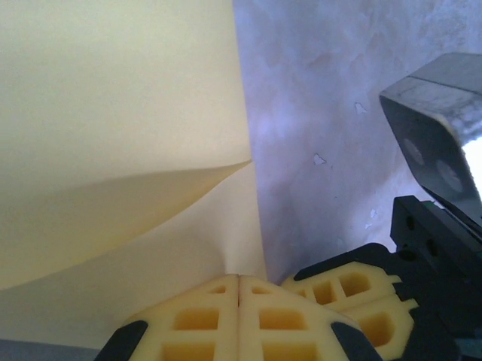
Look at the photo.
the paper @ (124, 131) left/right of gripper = Left
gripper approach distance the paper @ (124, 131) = 0.6cm
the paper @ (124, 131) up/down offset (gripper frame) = Up: 5.0cm
